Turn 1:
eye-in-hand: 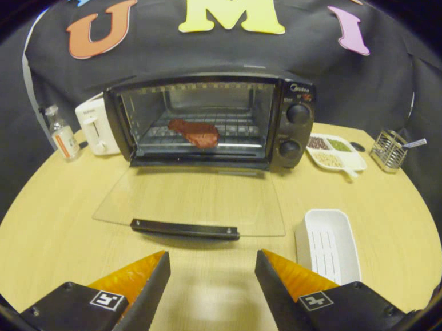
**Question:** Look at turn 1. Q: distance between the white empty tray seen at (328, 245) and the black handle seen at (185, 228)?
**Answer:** about 19.6 cm

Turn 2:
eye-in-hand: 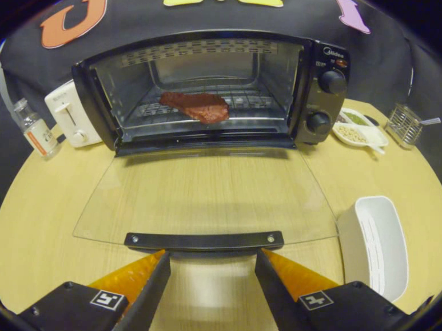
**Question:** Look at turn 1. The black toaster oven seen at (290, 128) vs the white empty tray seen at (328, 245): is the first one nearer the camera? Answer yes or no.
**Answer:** no

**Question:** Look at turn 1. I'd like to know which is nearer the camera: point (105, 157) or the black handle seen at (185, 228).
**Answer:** the black handle seen at (185, 228)

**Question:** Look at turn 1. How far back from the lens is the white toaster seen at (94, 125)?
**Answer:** about 33.6 cm

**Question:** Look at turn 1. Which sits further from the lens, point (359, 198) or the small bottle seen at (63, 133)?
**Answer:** the small bottle seen at (63, 133)

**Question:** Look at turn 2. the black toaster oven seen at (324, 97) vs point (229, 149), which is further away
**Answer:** point (229, 149)

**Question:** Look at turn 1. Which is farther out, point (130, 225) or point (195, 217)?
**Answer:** point (195, 217)

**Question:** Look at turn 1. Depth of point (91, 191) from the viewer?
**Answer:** about 30.5 cm

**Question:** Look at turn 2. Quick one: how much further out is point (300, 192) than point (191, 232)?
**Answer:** about 3.7 cm

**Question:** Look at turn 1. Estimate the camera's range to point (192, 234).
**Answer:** about 19.8 cm

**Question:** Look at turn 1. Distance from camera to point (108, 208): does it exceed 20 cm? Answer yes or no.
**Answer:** yes

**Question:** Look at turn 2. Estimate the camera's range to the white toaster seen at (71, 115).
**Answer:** about 23.8 cm

